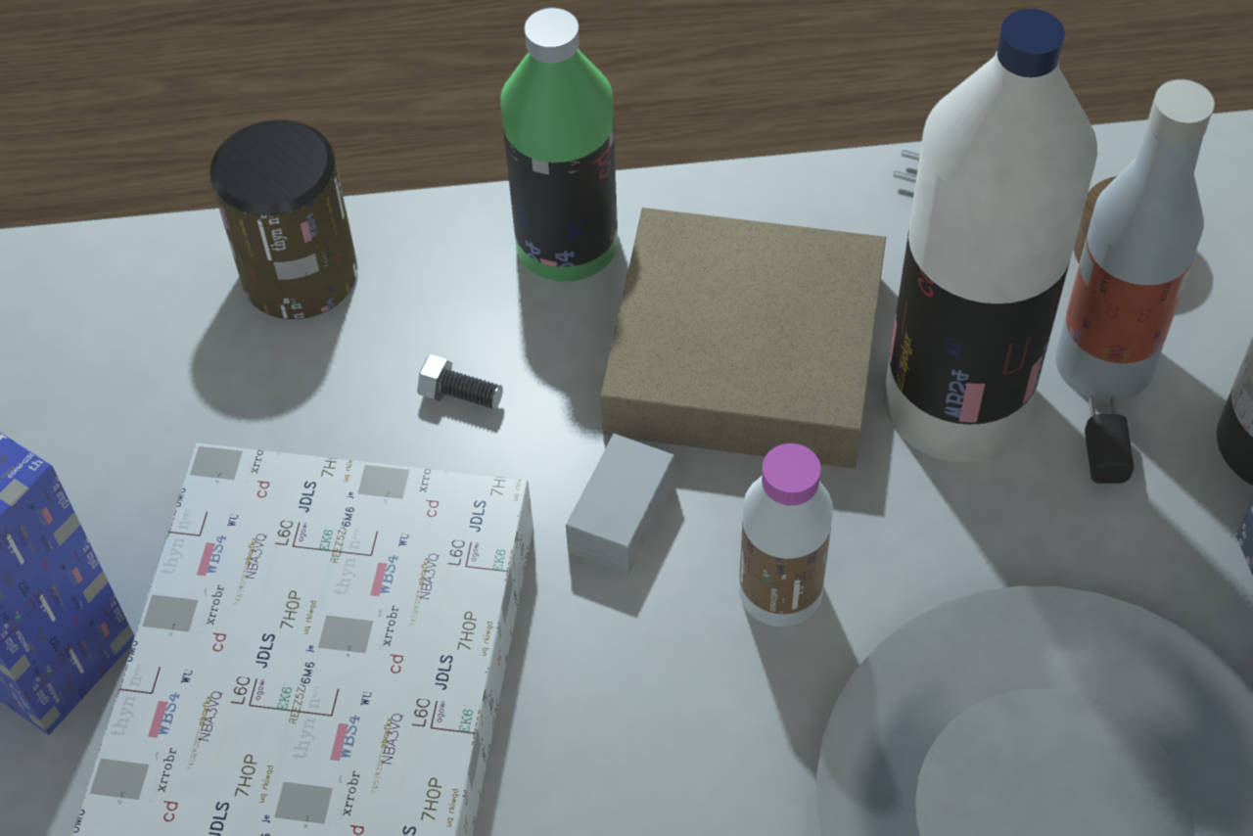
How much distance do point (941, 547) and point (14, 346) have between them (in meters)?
0.584

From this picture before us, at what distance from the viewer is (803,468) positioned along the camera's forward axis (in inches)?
40.50

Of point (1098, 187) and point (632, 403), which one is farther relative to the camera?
point (1098, 187)

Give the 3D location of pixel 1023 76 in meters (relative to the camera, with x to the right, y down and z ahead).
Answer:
(0.190, -0.163, 0.953)

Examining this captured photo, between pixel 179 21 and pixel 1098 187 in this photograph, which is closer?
pixel 1098 187

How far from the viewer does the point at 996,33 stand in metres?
2.595

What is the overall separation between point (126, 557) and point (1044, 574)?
52.9cm

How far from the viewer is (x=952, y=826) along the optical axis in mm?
1050

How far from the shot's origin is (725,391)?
1162 mm

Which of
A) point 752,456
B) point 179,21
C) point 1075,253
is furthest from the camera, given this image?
point 179,21

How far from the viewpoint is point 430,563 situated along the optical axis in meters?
1.091

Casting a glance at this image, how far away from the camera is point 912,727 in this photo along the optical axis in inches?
42.44

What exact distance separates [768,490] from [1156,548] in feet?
0.857

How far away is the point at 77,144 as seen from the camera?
2.521 metres

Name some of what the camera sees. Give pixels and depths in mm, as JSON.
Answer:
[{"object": "bottle", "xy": [560, 154], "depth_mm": 1163}, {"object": "box", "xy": [744, 336], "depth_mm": 1184}]

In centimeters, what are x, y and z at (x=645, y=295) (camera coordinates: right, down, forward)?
(1.2, -7.4, 120.3)

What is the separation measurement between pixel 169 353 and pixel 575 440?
0.858 ft

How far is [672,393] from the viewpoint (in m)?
1.162
